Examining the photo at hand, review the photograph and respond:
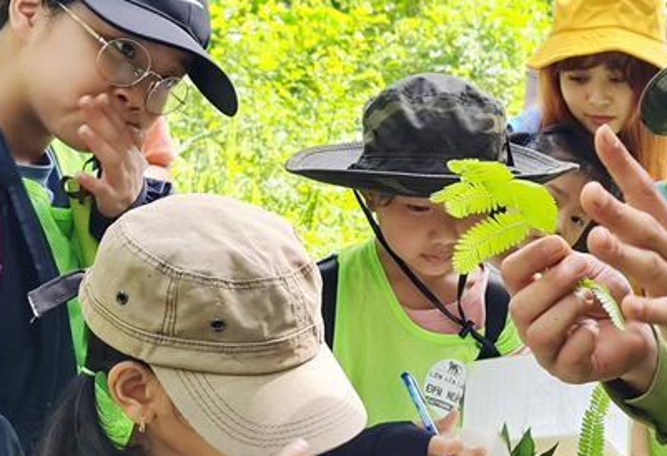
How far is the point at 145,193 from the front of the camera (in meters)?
2.45

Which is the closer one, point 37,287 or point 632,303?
point 632,303

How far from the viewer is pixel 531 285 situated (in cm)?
153

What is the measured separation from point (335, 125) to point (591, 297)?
245 inches

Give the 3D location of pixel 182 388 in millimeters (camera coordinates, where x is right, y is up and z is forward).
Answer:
(-195, -211, 1647)

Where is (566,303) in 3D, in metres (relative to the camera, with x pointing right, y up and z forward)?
(0.29, -0.10, 1.52)

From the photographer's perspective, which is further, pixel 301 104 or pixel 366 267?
pixel 301 104

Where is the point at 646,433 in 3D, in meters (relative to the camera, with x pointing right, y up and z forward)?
(0.72, -0.48, 2.76)

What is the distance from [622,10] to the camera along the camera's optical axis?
11.1 ft

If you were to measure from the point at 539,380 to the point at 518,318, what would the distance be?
752 millimetres

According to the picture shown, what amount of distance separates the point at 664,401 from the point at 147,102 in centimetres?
110

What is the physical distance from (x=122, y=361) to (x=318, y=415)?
0.89 ft

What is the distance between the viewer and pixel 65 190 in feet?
7.62

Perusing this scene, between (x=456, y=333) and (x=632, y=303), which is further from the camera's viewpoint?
(x=456, y=333)

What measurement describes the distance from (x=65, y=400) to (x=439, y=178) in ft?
2.97

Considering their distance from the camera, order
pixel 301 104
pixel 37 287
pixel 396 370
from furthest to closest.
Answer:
pixel 301 104 → pixel 396 370 → pixel 37 287

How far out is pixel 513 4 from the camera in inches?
362

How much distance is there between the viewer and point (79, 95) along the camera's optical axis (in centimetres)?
223

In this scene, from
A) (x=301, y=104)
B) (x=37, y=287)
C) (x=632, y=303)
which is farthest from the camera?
(x=301, y=104)

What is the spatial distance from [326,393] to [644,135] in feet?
6.55

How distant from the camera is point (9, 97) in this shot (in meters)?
2.26

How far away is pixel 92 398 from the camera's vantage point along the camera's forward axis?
5.76 ft

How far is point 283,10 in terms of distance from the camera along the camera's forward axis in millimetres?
10028
